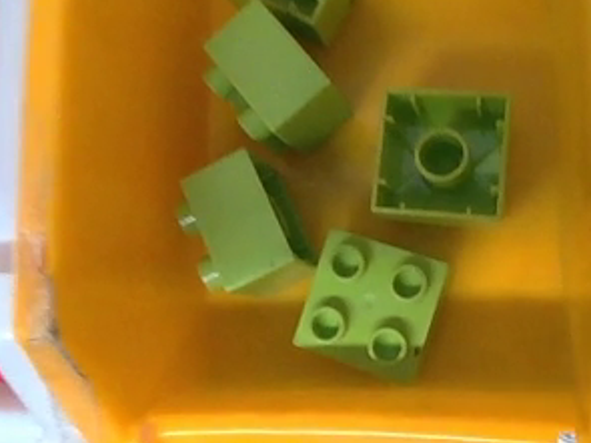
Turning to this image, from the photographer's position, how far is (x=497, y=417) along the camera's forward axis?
16.4 cm

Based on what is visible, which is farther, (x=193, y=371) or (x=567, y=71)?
(x=193, y=371)

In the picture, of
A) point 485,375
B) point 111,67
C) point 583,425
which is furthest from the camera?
point 485,375

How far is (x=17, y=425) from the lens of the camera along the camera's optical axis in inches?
7.62

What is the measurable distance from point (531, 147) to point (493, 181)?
25mm

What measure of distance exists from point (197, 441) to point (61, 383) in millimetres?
35

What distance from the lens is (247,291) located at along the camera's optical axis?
203 millimetres

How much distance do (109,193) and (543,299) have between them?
11.2 centimetres

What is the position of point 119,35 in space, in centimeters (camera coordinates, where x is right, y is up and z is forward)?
(-4.1, 4.3, 18.2)

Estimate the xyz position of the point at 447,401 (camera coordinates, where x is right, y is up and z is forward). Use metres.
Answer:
(0.035, -0.041, 0.179)

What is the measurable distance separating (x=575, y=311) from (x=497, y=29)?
0.267 ft

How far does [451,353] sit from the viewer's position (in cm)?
20.6

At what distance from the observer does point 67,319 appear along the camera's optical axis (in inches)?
6.21

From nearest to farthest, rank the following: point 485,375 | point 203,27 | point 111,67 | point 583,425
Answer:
1. point 583,425
2. point 111,67
3. point 485,375
4. point 203,27

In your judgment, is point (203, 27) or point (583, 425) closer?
point (583, 425)

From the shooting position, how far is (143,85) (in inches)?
7.57

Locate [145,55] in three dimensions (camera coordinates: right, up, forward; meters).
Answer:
(-0.037, 0.041, 0.193)

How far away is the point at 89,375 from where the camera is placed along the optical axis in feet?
0.538

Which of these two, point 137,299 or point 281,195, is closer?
point 137,299

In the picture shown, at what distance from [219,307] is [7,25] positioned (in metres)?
0.096

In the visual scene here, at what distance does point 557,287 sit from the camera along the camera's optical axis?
7.91 inches

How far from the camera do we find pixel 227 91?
0.676 ft

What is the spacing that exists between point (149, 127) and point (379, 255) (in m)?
0.065
